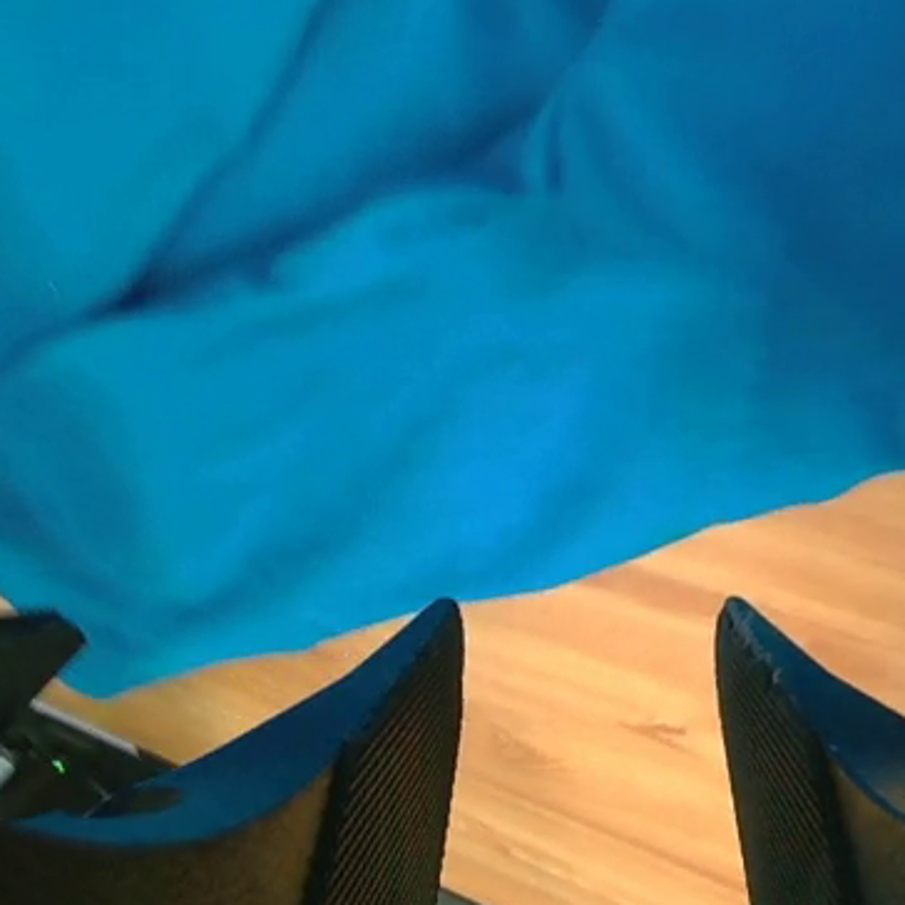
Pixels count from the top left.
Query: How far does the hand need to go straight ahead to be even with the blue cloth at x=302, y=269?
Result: In the pointing direction, the distance still to close between the jaws and the blue cloth at x=302, y=269 is 91 mm.
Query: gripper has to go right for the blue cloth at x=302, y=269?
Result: Nope.
